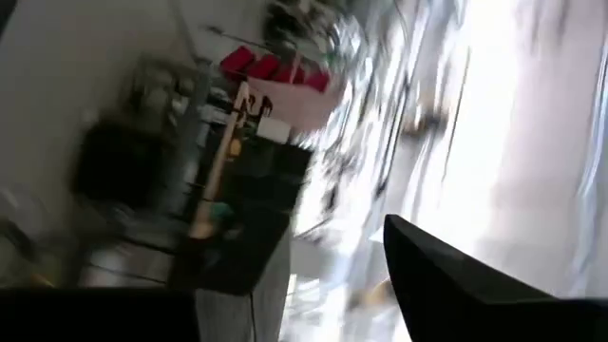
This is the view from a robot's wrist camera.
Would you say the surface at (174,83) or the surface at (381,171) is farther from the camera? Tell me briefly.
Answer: Looks like the surface at (381,171).
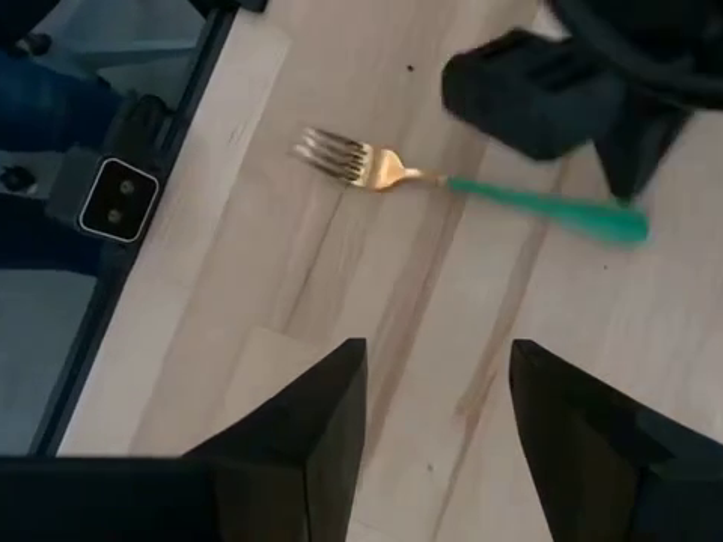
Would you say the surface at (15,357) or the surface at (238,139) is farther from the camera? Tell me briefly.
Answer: Looks like the surface at (15,357).
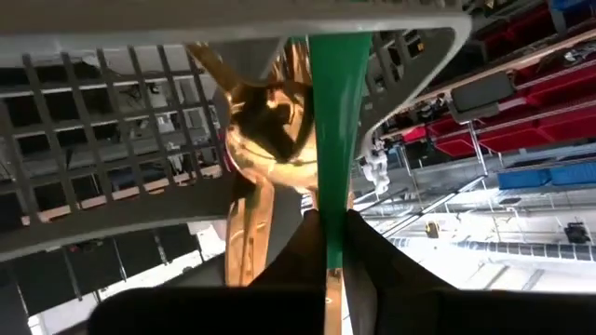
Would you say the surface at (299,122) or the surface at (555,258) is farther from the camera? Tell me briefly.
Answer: Looks like the surface at (555,258).
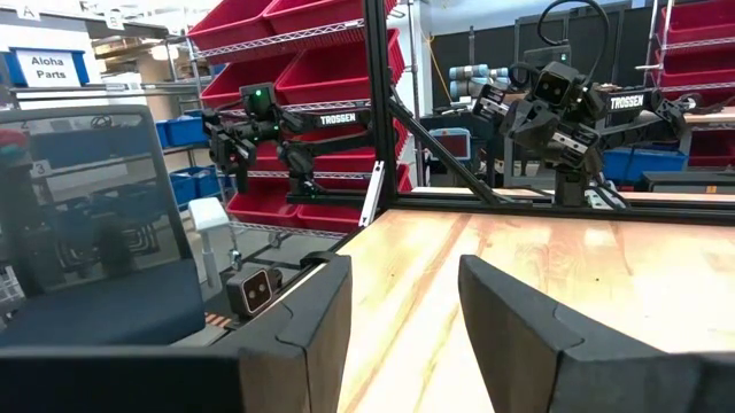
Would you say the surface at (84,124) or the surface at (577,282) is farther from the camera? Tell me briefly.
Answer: Looks like the surface at (84,124).
